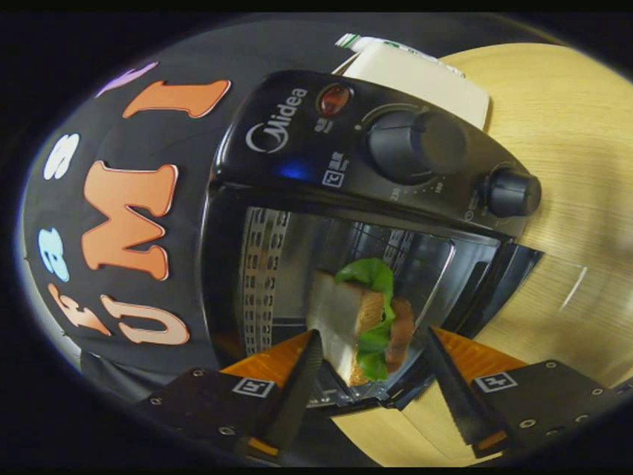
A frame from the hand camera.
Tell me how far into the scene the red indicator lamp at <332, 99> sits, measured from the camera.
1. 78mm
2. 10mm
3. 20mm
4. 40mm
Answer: 1
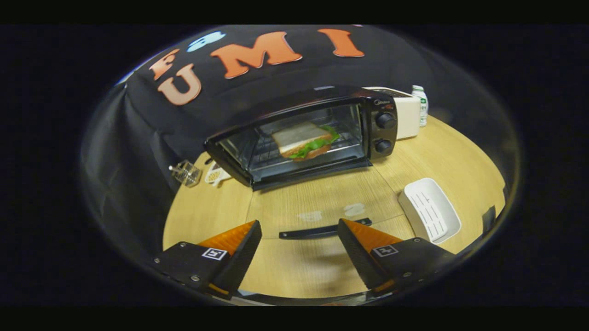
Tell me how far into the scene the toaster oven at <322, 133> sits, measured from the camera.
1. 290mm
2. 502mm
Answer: 1
